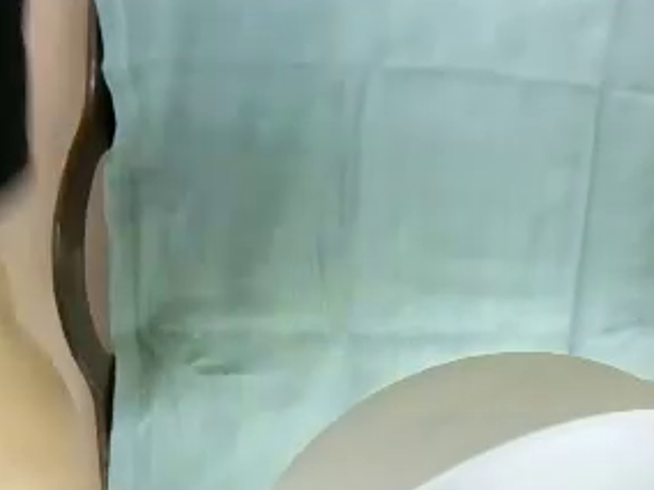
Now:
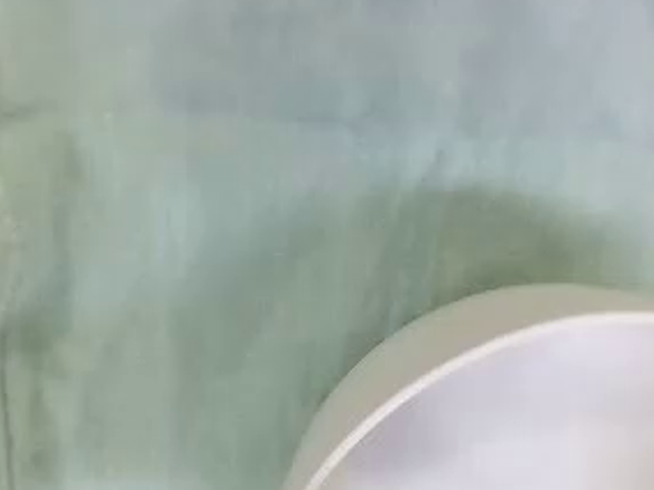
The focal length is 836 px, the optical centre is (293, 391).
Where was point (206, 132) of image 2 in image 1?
[248, 25]
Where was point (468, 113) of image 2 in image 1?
[386, 16]
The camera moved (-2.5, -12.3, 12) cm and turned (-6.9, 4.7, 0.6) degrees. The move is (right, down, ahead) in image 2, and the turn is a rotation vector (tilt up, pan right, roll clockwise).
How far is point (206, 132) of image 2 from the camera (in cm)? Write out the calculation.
Match in image 1: (248, 25)
Lens distortion: too large to triangulate
Estimated depth ≈ 15.5 cm
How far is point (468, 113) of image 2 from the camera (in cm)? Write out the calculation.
Match in image 1: (386, 16)
Lens distortion: too large to triangulate
Estimated depth ≈ 16.0 cm
